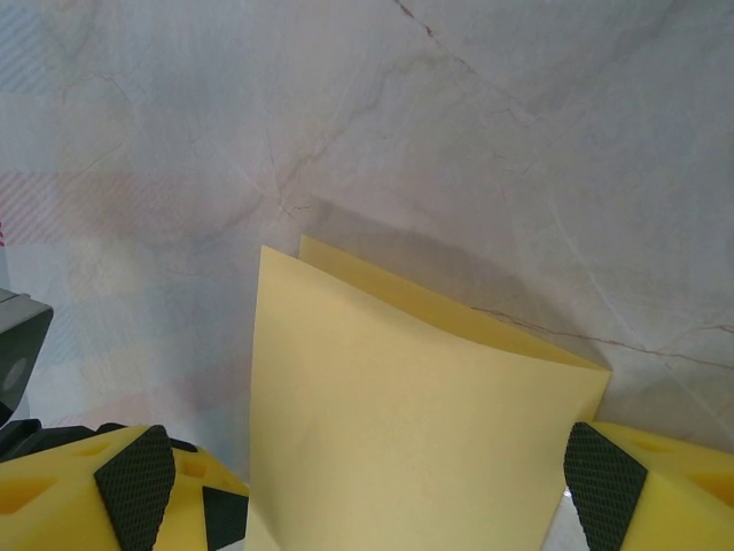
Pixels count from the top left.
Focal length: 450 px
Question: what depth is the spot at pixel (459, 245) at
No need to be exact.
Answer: ~11 cm

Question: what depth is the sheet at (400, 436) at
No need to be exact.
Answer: ~12 cm

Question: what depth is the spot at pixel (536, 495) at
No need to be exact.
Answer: ~10 cm

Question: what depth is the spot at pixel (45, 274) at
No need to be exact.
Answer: ~38 cm

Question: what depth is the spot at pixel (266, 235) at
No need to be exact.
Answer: ~16 cm

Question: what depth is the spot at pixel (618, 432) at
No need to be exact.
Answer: ~8 cm

